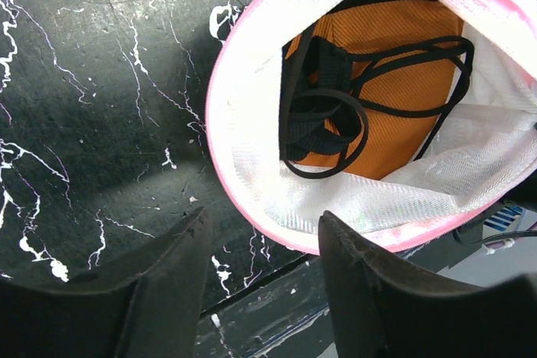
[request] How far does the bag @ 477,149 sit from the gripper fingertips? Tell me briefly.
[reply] Distance from the fingertips to the bag @ 477,149: 12.8 cm.
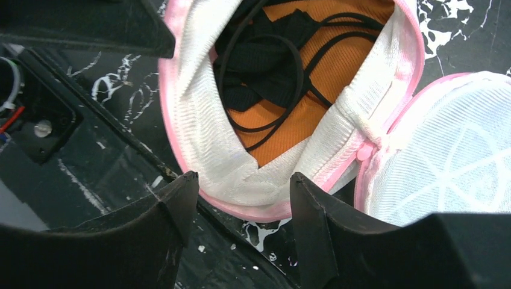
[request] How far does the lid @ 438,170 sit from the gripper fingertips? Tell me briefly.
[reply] Distance from the fingertips to the lid @ 438,170: 15.6 cm.
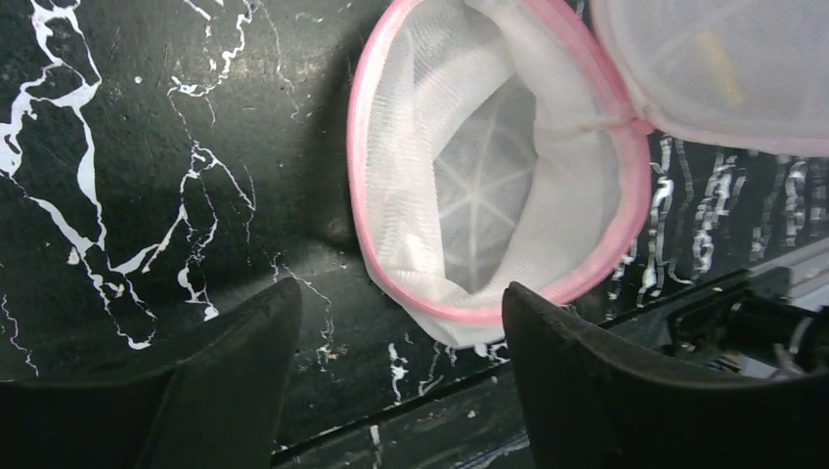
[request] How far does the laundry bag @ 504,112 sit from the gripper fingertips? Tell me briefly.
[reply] Distance from the fingertips to the laundry bag @ 504,112: 16.6 cm.
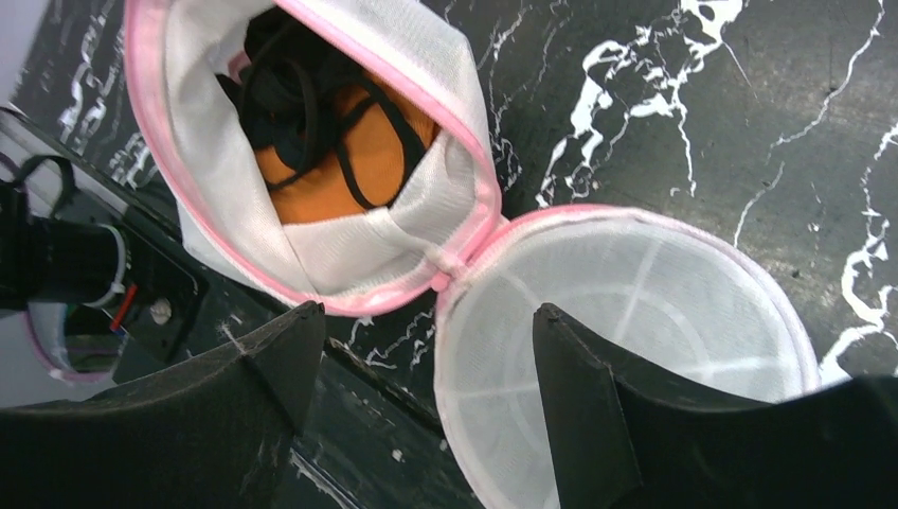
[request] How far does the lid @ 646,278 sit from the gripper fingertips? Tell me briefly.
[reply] Distance from the fingertips to the lid @ 646,278: 11.8 cm.
